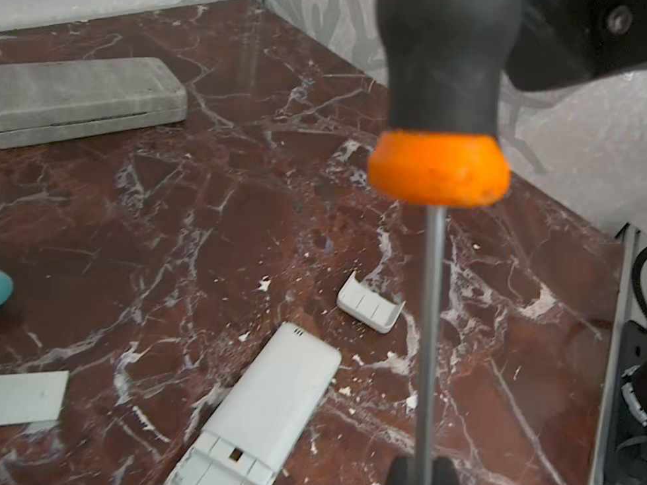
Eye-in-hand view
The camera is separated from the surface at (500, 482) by 32 cm.
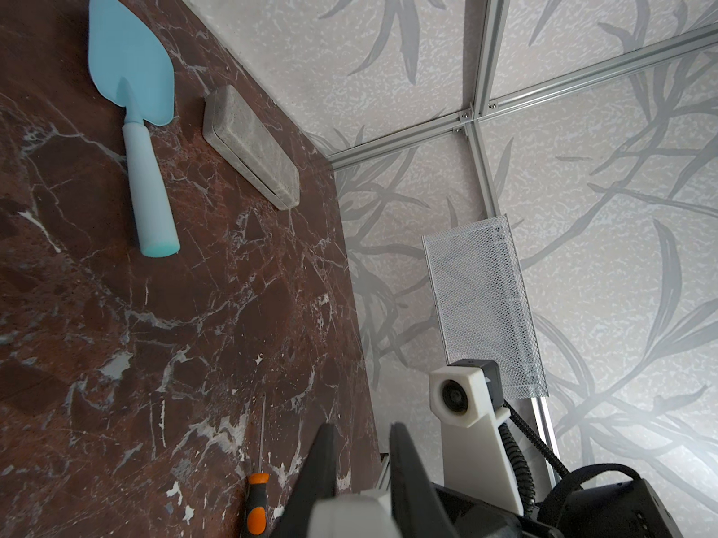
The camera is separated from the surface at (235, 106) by 35 cm.
